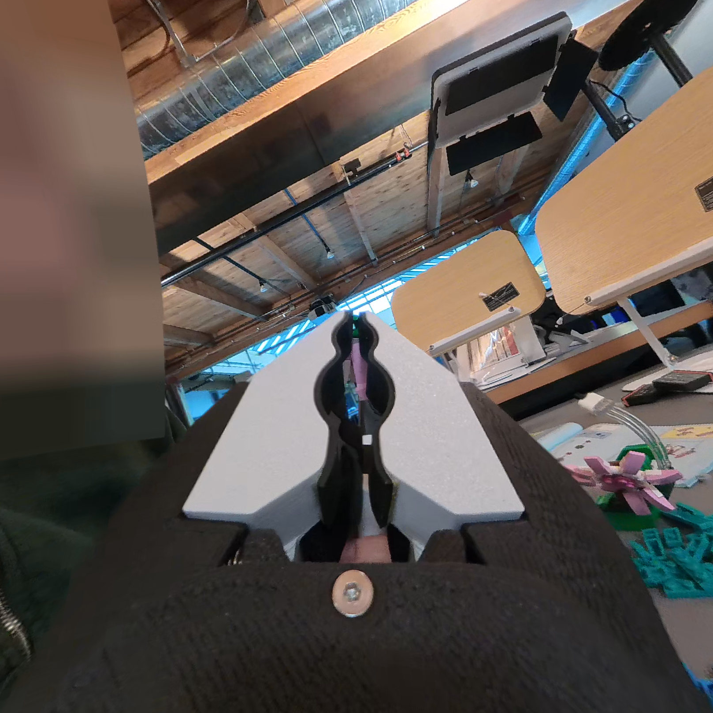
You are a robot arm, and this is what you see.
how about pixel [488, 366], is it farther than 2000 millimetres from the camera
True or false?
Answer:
False
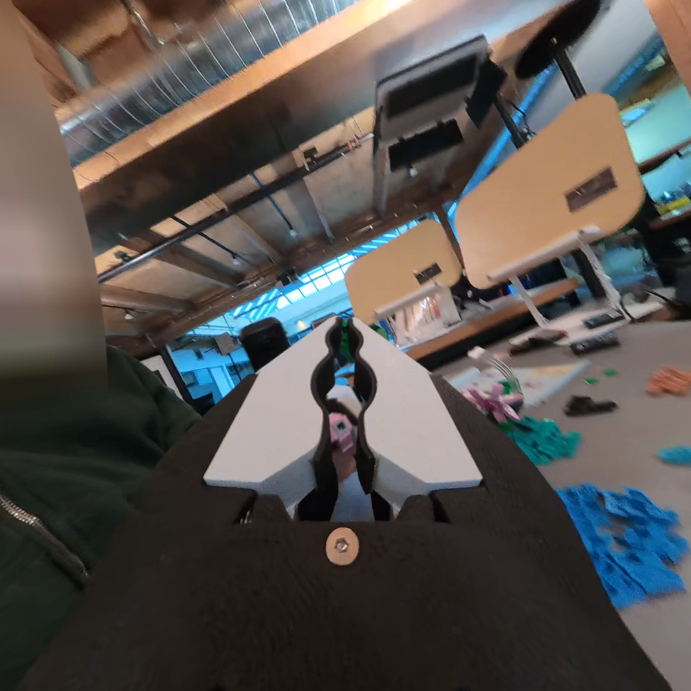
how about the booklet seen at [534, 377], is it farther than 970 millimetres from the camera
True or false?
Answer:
False
